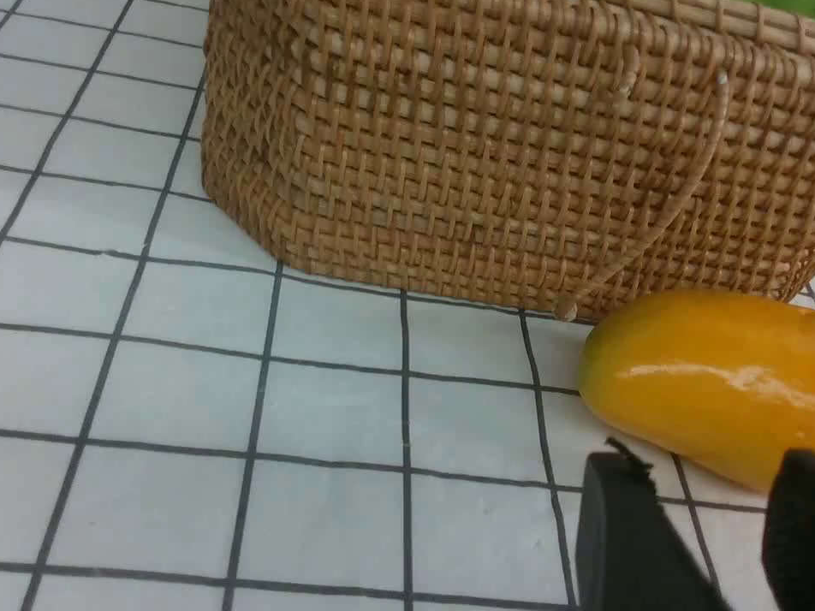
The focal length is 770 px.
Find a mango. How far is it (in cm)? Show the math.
Pixel: (733, 376)
Edges: (744, 485), (787, 305)
Apparent span = sqrt((787 - 744)^2 + (485 - 305)^2) = 185 px
Real span ≈ 6.0 cm
Depth = focal length * real span / apparent span = 770 * 6.0 / 185 = 25.0 cm
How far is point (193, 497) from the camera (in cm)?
21.9
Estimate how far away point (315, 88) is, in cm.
23.7
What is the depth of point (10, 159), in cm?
30.3
